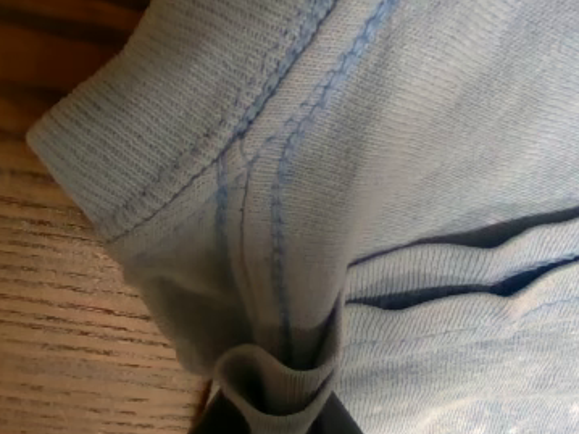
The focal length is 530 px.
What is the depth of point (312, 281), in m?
0.09
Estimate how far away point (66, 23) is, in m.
0.06
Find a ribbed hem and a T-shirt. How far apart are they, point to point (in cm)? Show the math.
Ribbed hem: pixel (137, 133), depth ≈ 6.9 cm
T-shirt: pixel (420, 154), depth ≈ 7.9 cm
Gap in the image plane ≈ 4.0 cm
Depth gap = 7.9 − 6.9 = 1.0 cm
Total distance = √(gap in the image plane² + depth gap²) = √(4.0² + 1.0²) = 4.1 cm
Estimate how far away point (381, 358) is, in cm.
10.1
